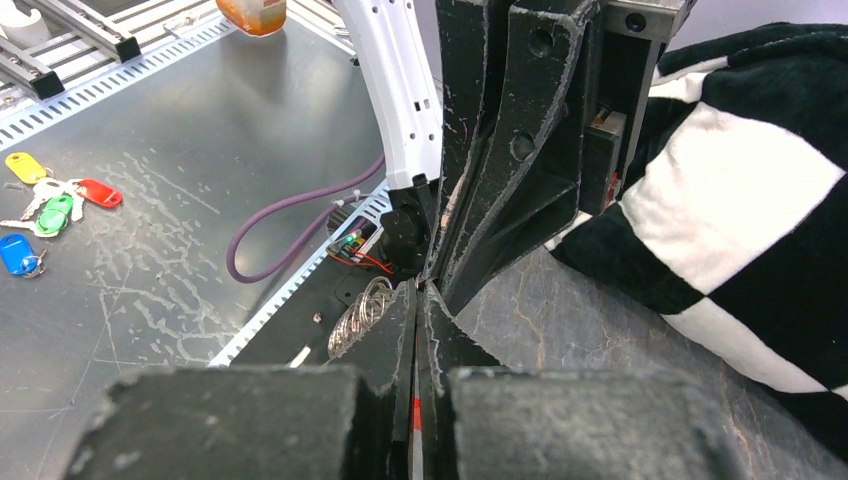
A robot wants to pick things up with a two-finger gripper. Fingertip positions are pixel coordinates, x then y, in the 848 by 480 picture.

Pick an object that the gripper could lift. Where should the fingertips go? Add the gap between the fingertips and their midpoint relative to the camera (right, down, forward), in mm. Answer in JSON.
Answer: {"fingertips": [[294, 191], [316, 210]], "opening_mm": 37, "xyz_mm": [-141, -49, 523]}

